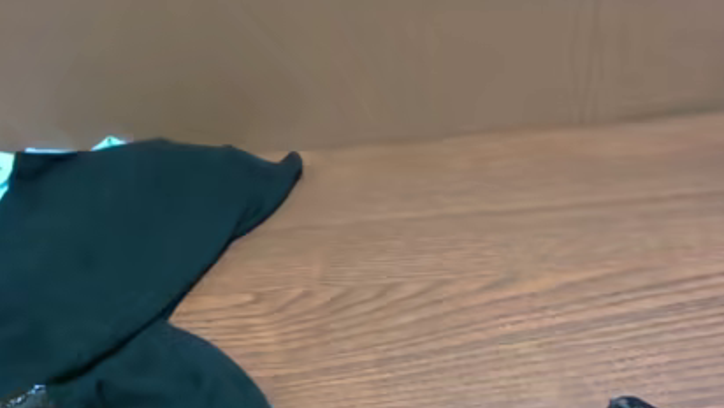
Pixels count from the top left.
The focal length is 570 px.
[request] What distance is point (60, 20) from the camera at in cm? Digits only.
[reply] 54.2
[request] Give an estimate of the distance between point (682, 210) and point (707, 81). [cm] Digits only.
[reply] 22.1
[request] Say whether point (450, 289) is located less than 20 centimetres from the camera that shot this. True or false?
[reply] false
